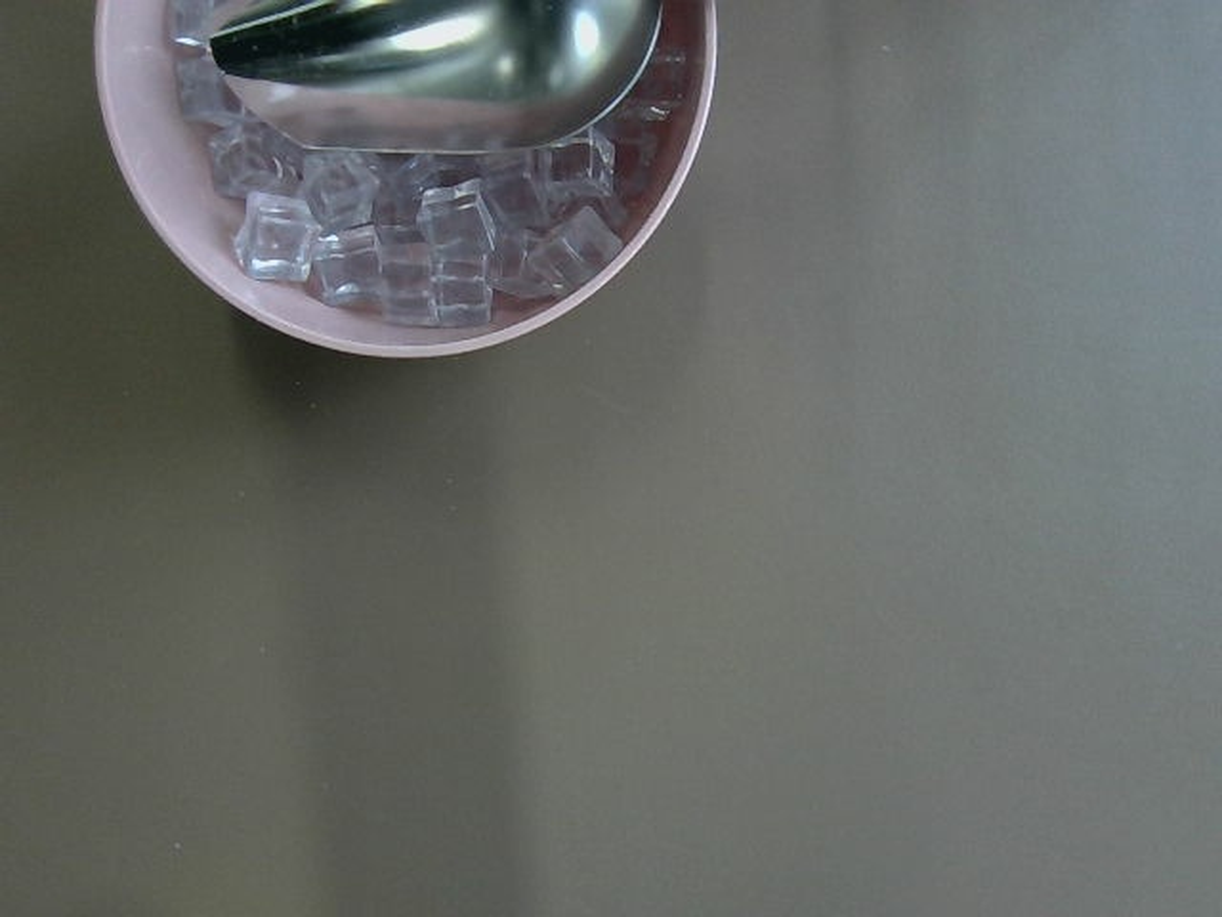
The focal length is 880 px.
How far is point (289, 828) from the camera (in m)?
0.391
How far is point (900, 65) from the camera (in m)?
0.377
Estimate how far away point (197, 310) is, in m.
0.384
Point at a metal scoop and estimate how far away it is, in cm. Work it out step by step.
Location: (354, 75)
Endpoints: (228, 76), (636, 76)
Size in pixels = 636 - 228 = 408 px
Real size: about 13.9 cm
Distance = focal length * real size / size in pixels = 880 * 13.9 / 408 = 30.0 cm
